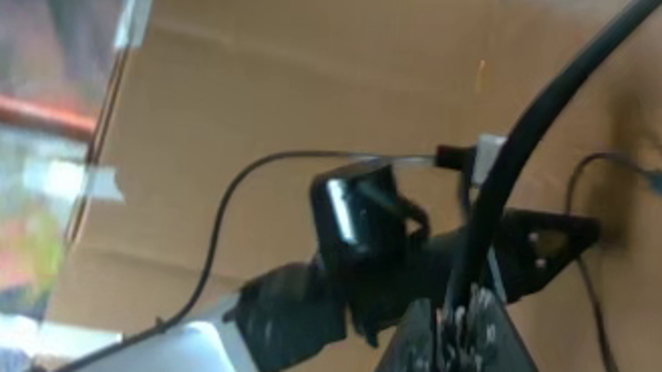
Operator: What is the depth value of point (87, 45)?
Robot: The camera is 111.2 centimetres from point (87, 45).
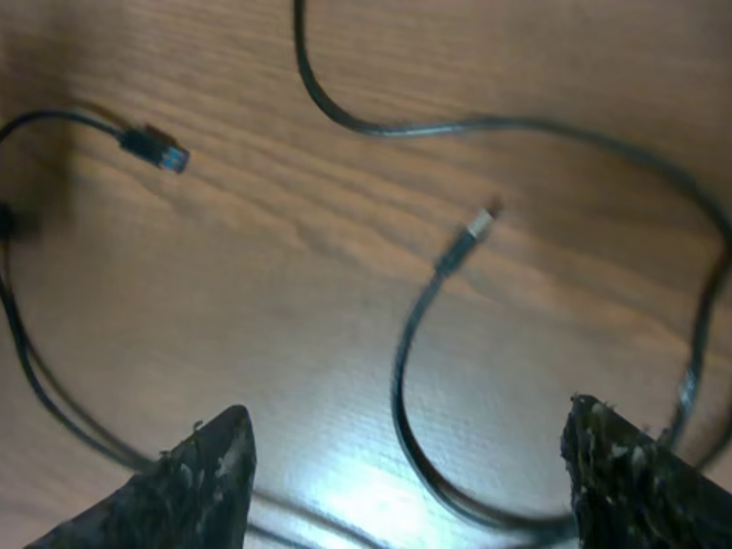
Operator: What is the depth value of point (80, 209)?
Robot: The camera is 30.7 centimetres from point (80, 209).
